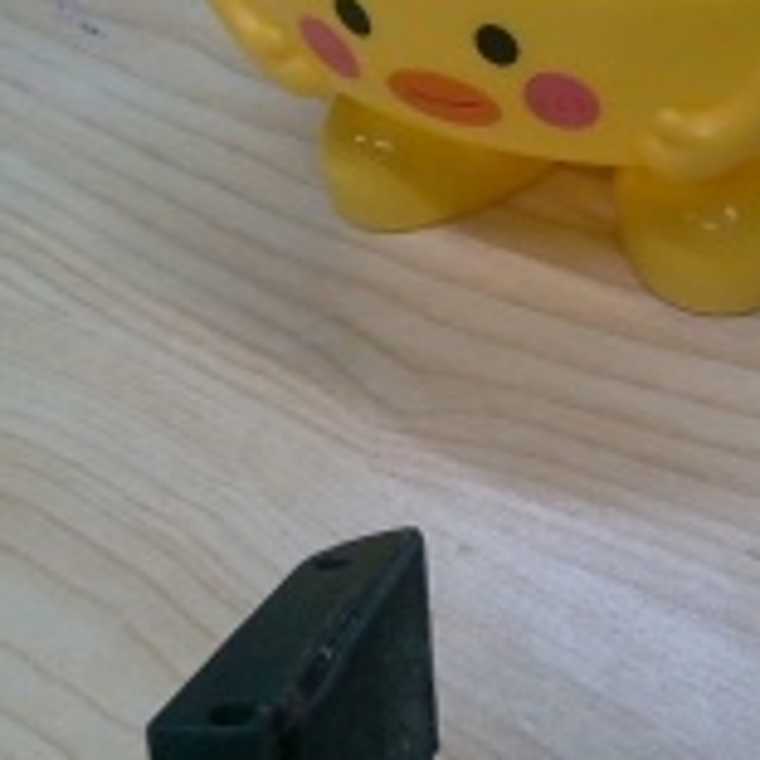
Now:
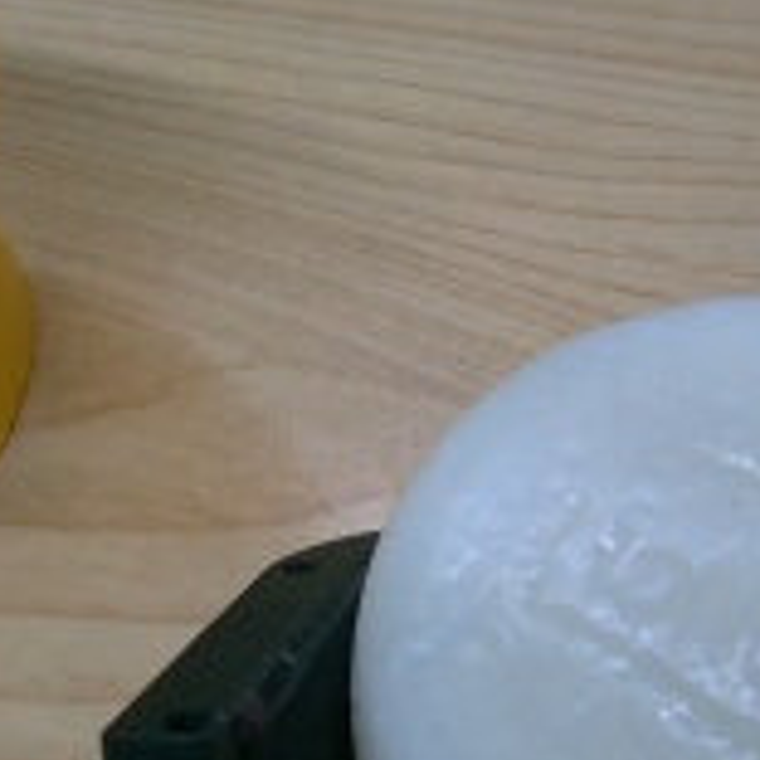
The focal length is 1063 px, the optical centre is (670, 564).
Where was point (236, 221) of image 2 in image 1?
out of view
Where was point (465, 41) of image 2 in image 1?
out of view
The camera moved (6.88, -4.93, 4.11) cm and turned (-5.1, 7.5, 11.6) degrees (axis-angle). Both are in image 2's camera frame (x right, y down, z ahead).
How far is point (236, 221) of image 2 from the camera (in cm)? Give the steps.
Match in image 1: out of view, so can't triangulate
Estimated depth: about 14.4 cm
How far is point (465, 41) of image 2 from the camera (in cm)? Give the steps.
Match in image 1: out of view, so can't triangulate
Estimated depth: about 16.0 cm
